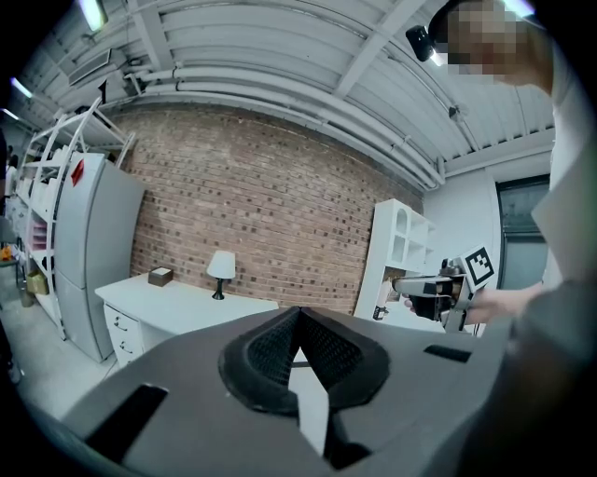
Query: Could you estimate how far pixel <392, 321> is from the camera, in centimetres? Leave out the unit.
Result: 103.4
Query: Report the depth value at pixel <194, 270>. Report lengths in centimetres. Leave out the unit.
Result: 100.4
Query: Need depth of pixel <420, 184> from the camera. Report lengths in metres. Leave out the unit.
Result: 1.767
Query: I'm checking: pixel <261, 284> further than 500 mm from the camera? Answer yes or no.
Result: yes
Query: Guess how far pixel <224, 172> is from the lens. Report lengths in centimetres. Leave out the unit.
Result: 107.9
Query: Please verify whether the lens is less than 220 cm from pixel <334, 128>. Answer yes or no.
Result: yes
